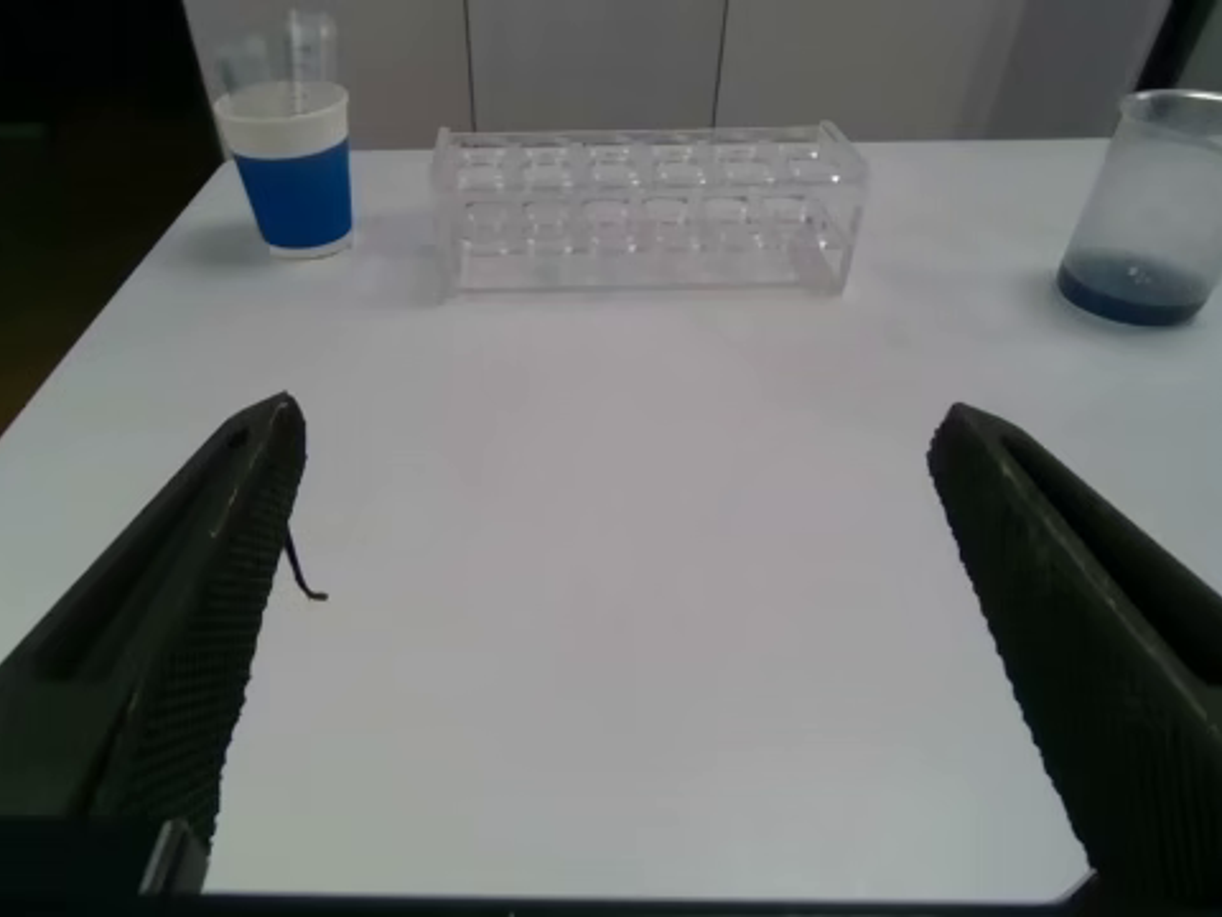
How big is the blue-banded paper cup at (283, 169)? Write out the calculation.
Actual size ≈ 10.1 cm
Opposite edges: (280, 82), (287, 255)
Size in the image = √((287 - 280)² + (255 - 82)²) = 173 px
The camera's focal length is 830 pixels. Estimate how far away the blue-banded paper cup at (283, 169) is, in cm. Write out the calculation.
Depth = focal length · actual size / size in the image = 830 · 10.1 / 173 = 48.5 cm
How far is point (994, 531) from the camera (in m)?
0.102
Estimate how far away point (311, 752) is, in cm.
26.9
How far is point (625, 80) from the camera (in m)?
1.312
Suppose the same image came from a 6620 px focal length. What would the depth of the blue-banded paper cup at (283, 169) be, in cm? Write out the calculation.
Depth = focal length · actual size / size in the image = 6620 · 10.1 / 173 = 386.5 cm
